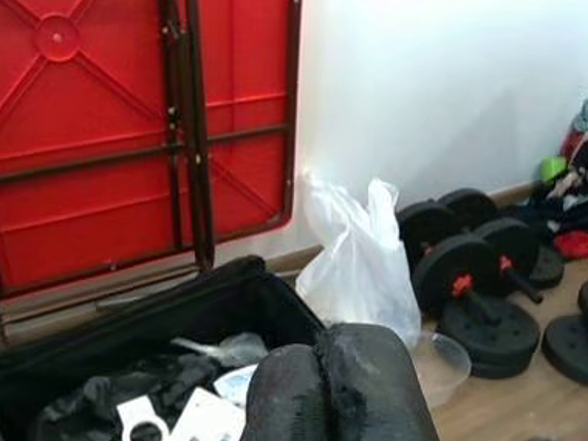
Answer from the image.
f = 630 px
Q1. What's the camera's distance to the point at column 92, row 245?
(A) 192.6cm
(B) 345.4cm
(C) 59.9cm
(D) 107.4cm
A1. (D) 107.4cm

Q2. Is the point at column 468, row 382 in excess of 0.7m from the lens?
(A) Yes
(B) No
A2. (A) Yes

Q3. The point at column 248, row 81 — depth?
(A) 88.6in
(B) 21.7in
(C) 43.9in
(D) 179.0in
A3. (C) 43.9in

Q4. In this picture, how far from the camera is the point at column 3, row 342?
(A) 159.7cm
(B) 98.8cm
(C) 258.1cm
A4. (B) 98.8cm

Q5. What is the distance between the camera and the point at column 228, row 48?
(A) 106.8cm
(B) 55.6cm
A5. (A) 106.8cm

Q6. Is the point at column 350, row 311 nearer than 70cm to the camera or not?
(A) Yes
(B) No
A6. (B) No

